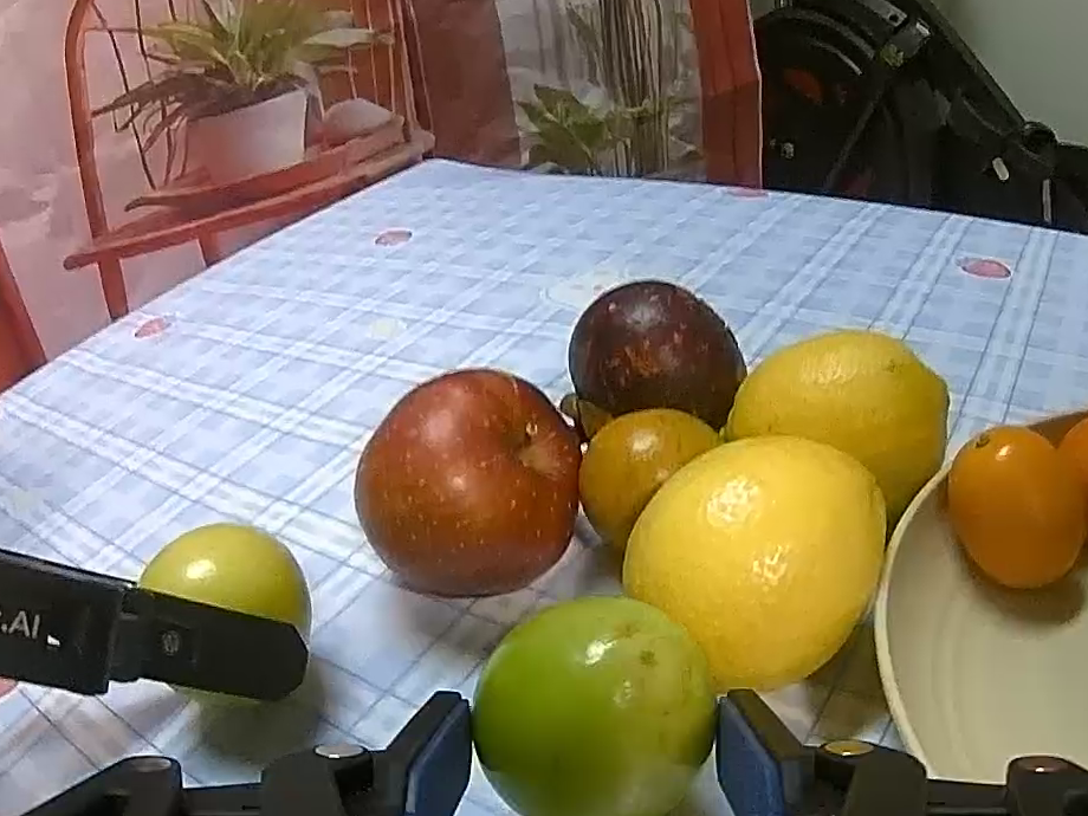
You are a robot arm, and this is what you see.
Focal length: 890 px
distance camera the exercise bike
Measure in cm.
112.1
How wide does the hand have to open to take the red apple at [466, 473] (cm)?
5.9
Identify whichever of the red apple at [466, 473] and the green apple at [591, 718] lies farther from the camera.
red apple
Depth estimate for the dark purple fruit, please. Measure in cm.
25.7
